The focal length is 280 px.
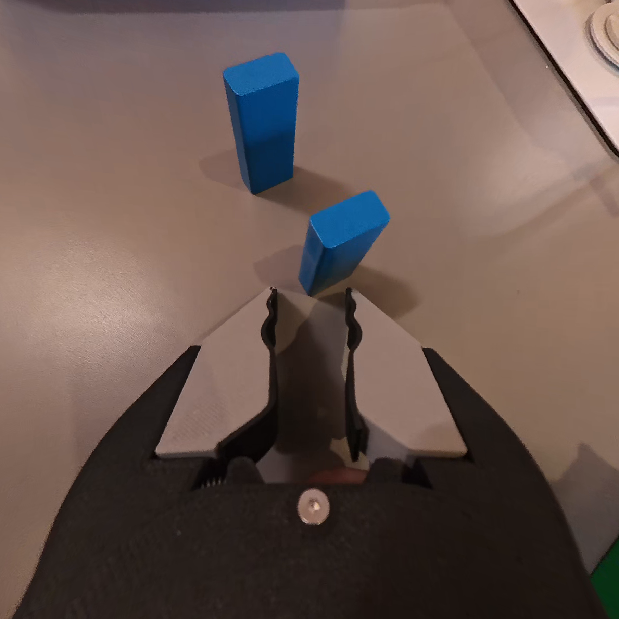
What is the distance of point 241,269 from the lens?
158 mm

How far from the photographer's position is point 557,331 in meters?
0.168

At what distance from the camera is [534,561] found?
0.045 m

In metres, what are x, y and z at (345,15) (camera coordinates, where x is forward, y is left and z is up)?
(0.221, -0.028, 0.229)

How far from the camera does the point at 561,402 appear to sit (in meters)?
0.156

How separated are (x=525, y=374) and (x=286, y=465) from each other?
14.5 centimetres

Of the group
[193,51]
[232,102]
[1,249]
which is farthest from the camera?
[193,51]

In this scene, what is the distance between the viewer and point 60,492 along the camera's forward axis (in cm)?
12.1

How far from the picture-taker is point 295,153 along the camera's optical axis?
0.183 m

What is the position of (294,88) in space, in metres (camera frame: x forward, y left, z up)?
(0.123, 0.006, 0.096)

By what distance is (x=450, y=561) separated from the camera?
4.2 cm

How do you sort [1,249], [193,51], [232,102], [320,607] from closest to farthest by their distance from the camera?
[320,607] → [232,102] → [1,249] → [193,51]

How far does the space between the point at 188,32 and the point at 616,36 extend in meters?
0.340

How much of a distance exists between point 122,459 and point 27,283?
0.141 m

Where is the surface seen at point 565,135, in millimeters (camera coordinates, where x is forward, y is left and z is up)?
(213, -196, 133)

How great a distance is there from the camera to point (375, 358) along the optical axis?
0.290ft

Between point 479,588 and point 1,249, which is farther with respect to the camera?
point 1,249

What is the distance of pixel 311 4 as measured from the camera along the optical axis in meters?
0.220

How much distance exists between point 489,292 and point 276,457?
157mm

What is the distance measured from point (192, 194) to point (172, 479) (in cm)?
15.7

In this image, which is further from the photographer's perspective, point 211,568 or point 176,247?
point 176,247

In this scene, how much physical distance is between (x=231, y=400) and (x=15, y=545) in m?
0.133

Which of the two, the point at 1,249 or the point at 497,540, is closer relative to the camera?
the point at 497,540
